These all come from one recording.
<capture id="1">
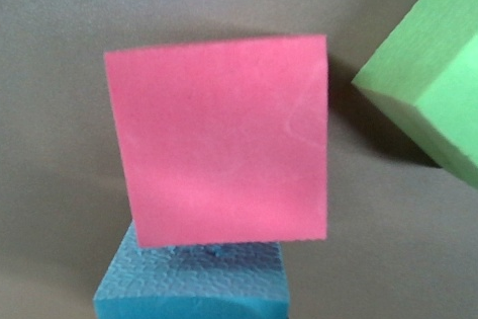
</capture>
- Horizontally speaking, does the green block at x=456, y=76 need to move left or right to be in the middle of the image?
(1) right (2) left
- 2
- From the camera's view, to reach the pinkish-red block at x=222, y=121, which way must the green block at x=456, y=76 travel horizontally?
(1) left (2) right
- 1
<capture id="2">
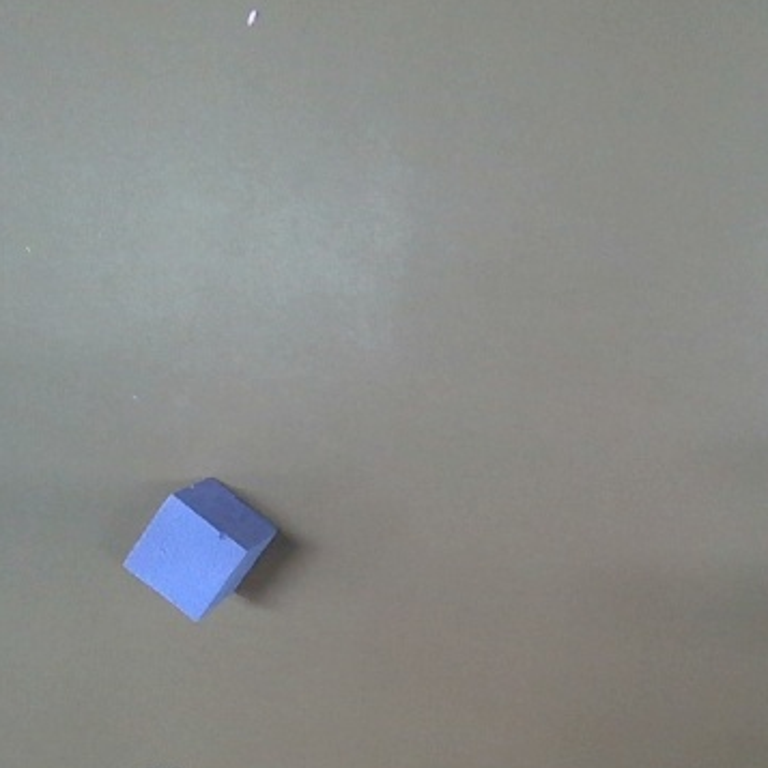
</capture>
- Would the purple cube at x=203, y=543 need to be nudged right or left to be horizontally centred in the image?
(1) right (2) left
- 1
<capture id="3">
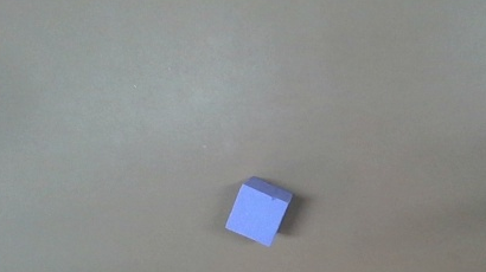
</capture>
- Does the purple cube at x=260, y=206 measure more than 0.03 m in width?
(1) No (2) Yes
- 2
